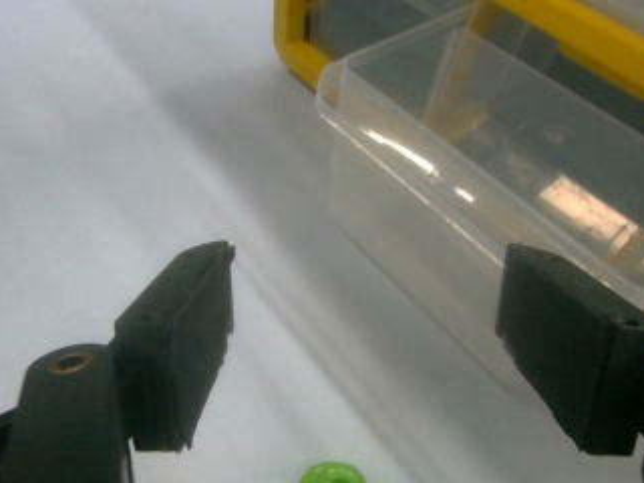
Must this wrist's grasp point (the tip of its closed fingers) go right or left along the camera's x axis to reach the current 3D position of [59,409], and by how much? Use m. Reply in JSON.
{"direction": "left", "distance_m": 0.043}

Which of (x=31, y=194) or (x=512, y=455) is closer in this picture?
(x=512, y=455)

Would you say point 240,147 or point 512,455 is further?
point 240,147

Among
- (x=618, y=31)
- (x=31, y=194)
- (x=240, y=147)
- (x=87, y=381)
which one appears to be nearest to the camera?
(x=87, y=381)

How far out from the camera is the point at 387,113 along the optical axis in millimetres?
139

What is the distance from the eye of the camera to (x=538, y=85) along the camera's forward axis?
187 mm

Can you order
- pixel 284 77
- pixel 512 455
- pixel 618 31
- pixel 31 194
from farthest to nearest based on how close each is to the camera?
pixel 284 77 → pixel 31 194 → pixel 512 455 → pixel 618 31

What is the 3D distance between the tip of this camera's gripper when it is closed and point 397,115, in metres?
0.054

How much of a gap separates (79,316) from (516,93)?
0.220 m

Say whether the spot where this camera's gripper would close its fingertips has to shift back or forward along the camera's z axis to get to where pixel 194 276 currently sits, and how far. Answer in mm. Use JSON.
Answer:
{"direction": "back", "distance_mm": 30}

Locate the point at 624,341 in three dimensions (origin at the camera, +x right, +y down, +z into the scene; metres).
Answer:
(0.045, 0.015, 0.065)

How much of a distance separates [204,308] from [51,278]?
0.161 m

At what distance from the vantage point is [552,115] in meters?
0.190

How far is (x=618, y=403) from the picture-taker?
6.7 centimetres

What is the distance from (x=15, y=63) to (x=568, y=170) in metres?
0.340

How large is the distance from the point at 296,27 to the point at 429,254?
0.189 metres

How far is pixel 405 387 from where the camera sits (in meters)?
0.191

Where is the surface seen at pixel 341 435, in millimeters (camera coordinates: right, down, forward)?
(8, 78, 176)

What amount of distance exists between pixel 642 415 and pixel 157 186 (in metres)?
0.233

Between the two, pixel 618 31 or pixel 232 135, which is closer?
pixel 618 31

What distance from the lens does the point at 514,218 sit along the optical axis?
0.119m

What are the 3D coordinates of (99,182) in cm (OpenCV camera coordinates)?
(-12.2, -3.3, 24.0)

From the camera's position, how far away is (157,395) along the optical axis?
68 mm

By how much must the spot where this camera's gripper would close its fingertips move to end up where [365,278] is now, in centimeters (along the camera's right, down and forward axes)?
(1.2, 1.2, 10.9)

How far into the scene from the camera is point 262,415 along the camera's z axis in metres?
0.177

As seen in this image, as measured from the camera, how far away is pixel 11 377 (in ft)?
0.574

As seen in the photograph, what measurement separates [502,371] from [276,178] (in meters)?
0.156
